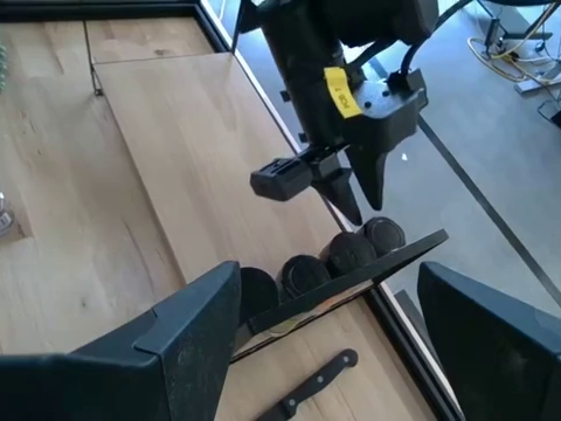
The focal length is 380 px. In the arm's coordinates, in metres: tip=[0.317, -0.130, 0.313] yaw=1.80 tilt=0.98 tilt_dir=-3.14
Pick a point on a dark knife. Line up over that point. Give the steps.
Dark knife: at (344, 360)
Spot straight below the gripper: (202, 403)
Offset right in the image ≈ 0.149 m
Offset up in the image ≈ 0.048 m
Image right, in the arm's axes = (cos(yaw), sin(yaw)) = (cos(1.80), sin(1.80)) = (-0.227, 0.974)
Image up, in the arm's axes = (-sin(yaw), cos(yaw)) = (-0.974, -0.227)
Move = offset right × image right + offset up × image up = 0.149 × (-0.227, 0.974) + 0.048 × (-0.974, -0.227) = (-0.081, 0.134) m
Goal = tip + move = (0.317, -0.130) + (-0.081, 0.134) = (0.236, 0.004) m
Distance to move = √((-0.081)² + 0.134²) = 0.157 m
Lined up to begin with (within 0.02 m)? 0.157 ≥ 0.02, so no
